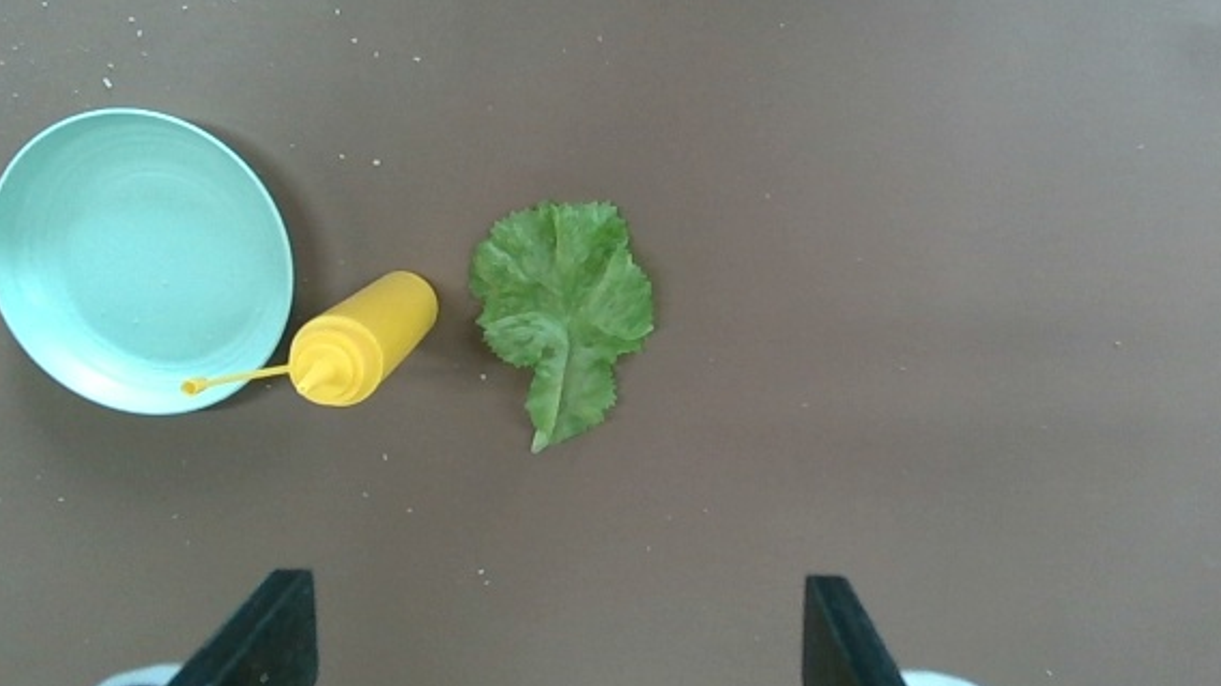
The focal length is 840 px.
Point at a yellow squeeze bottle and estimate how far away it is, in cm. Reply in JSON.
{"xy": [355, 343], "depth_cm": 41.2}
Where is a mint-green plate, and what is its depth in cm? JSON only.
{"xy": [136, 239], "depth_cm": 54.6}
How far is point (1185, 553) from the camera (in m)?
0.585
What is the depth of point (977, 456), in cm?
57.3
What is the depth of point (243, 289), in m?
0.551
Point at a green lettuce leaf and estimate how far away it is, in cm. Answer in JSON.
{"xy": [562, 289], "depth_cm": 54.2}
